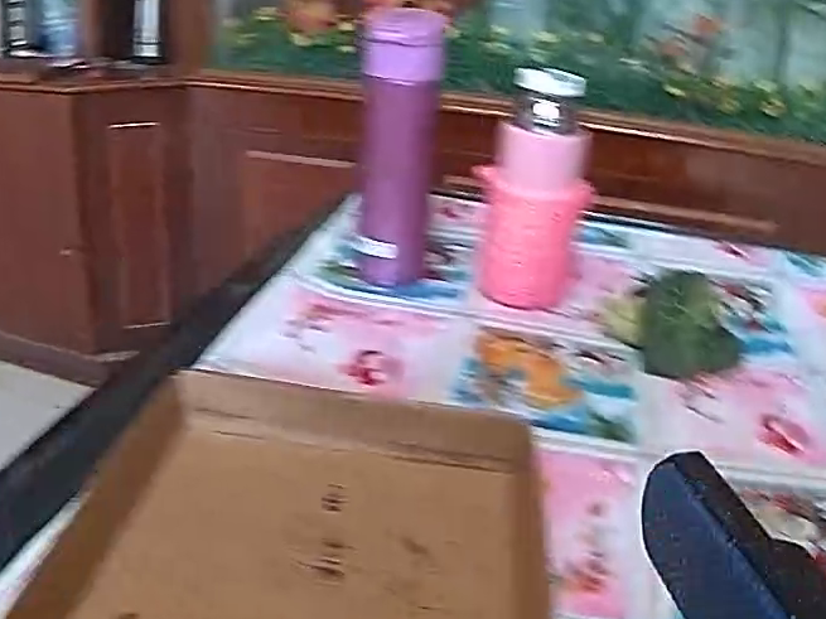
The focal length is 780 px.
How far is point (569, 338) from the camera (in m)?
0.566
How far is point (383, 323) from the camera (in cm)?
58.6
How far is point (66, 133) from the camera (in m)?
1.552
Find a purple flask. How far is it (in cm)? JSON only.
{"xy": [401, 42], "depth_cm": 57.7}
